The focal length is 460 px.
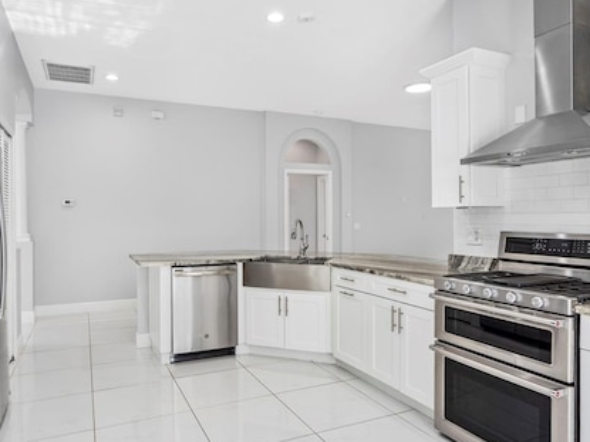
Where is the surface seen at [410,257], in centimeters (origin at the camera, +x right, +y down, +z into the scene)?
(100, 33, 413)

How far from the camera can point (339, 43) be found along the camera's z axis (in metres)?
4.40

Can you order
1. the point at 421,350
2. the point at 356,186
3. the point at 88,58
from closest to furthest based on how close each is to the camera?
1. the point at 421,350
2. the point at 88,58
3. the point at 356,186

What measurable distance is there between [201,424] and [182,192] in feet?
14.2

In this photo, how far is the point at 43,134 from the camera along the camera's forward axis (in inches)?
224

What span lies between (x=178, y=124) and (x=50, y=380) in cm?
407

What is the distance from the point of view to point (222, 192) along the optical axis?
6934 millimetres

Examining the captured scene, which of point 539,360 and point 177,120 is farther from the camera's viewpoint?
point 177,120

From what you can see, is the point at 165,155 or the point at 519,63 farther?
the point at 165,155

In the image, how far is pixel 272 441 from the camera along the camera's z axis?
8.44 feet

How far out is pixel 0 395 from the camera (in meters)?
2.61

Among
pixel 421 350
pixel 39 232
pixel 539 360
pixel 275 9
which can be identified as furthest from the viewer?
pixel 39 232

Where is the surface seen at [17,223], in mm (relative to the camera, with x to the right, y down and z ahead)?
(-3188, 33, 5125)

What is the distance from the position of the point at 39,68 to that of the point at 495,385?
516cm

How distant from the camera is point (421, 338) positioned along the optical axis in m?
2.89

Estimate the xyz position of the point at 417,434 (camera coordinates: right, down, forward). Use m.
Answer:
(0.70, 1.23, 2.71)

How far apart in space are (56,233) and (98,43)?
2.70 metres

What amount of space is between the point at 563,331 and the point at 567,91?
4.31 ft

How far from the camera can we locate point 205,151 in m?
6.78

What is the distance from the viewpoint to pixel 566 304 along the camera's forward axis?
2.05 m

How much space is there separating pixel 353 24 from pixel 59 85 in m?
3.77

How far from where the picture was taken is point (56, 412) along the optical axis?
2.88 m
